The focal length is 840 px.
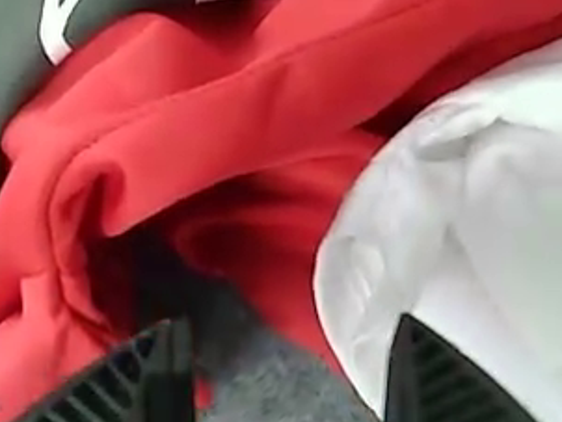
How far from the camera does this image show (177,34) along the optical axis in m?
0.164

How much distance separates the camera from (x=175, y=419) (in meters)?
0.120

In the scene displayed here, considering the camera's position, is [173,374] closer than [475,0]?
Yes

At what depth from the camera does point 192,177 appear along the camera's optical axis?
145mm

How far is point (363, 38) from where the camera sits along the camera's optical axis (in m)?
0.149

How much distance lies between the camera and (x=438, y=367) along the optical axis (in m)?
0.117

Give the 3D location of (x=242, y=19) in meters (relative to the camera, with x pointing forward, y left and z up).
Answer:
(0.186, 0.008, 0.043)

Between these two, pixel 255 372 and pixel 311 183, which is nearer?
pixel 311 183

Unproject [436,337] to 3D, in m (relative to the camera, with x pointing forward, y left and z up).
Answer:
(0.125, -0.023, -0.019)

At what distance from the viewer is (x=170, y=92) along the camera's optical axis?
0.156m

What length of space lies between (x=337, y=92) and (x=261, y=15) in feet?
0.152

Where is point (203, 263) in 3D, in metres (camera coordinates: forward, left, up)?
(0.216, 0.020, -0.013)

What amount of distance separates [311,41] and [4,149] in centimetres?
7.6

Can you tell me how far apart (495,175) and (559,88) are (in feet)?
0.067

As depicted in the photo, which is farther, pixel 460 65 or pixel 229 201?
pixel 229 201

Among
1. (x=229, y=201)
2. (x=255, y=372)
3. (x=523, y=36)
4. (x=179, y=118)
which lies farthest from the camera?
(x=255, y=372)

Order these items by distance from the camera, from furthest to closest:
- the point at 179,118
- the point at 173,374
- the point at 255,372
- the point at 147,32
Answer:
the point at 255,372 > the point at 147,32 > the point at 179,118 > the point at 173,374

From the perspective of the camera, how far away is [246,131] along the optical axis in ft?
0.468

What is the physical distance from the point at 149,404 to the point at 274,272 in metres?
0.094

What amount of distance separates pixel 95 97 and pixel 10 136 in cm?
3.0

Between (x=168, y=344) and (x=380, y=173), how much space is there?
0.199 ft

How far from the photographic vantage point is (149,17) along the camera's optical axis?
0.171 metres

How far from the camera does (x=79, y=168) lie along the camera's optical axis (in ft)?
0.477
